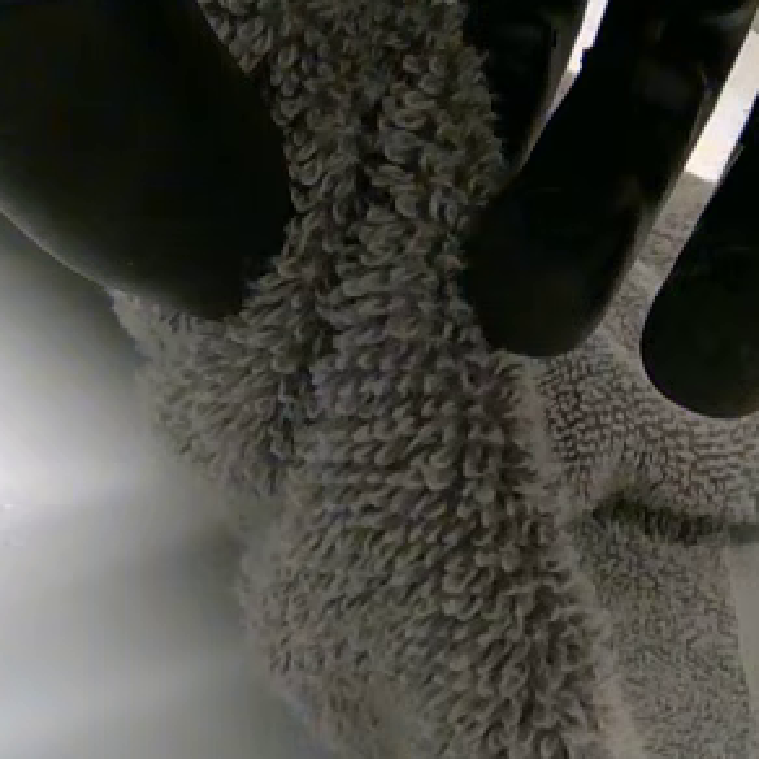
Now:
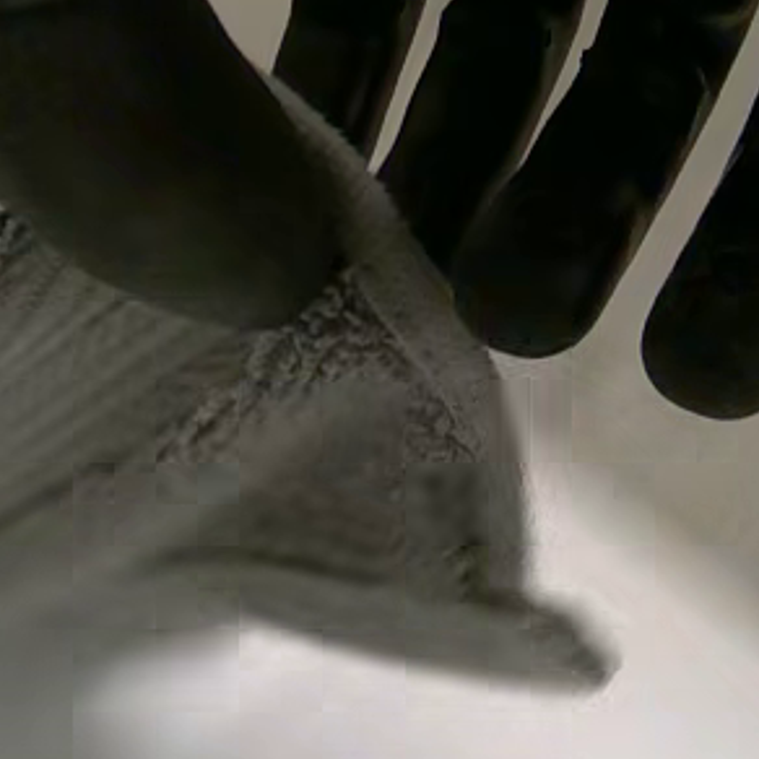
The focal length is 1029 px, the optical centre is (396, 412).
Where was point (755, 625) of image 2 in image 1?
out of view
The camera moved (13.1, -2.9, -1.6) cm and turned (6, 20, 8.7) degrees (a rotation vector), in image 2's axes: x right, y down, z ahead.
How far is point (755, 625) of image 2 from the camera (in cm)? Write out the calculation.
Same point in image 1: out of view, so can't triangulate
Depth ≈ 66.2 cm
